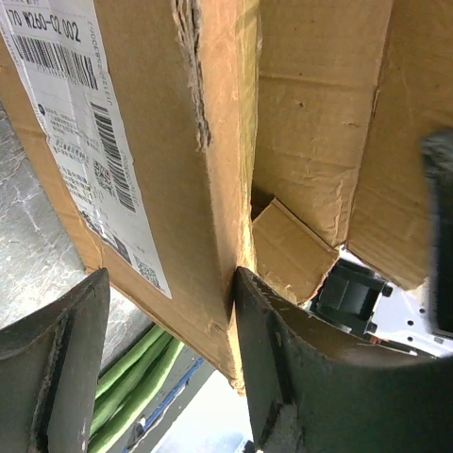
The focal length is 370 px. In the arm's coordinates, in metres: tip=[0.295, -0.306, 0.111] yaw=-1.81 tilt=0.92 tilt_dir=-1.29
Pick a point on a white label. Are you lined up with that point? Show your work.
White label: at (51, 37)
Going straight down, the gripper lands at: (169, 275)
Error right in the image ≈ -0.020 m
Error up in the image ≈ 0.087 m
Image right, in the arm's axes = (cos(yaw), sin(yaw)) = (cos(-1.81), sin(-1.81)) = (-0.237, -0.972)
Image up, in the arm's axes = (-sin(yaw), cos(yaw)) = (0.972, -0.237)
Move = error right × image right + error up × image up = -0.020 × (-0.237, -0.972) + 0.087 × (0.972, -0.237) = (0.089, -0.001) m
Target = tip + move = (0.295, -0.306) + (0.089, -0.001) = (0.384, -0.307) m
Distance to move = √(0.089² + (-0.001)²) = 0.089 m
Lined up (within 0.02 m)? 0.089 ≥ 0.02, so no
